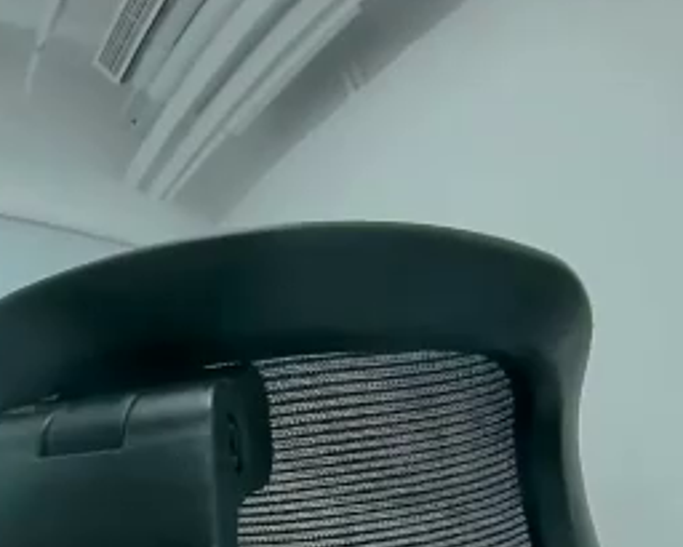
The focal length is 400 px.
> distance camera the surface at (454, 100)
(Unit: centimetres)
Looks like 147 centimetres.
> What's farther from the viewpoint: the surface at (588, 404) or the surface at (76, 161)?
the surface at (76, 161)
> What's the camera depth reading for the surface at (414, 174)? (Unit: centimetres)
It's 150 centimetres away.
